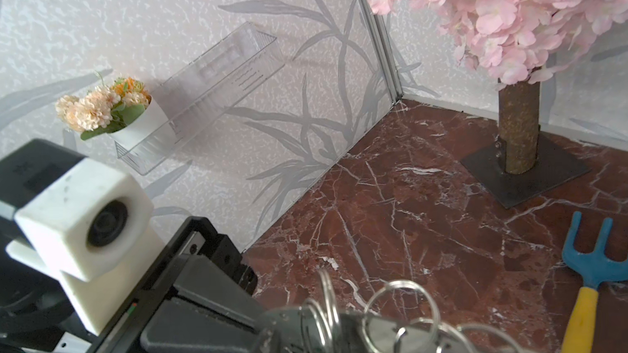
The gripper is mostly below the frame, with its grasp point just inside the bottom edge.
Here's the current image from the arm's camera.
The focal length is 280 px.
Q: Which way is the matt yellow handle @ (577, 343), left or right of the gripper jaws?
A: Right
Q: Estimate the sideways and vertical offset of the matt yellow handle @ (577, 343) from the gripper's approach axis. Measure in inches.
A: 12.9 in right and 9.1 in down
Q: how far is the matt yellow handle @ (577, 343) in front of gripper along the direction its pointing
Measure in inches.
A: Around 6.3 in
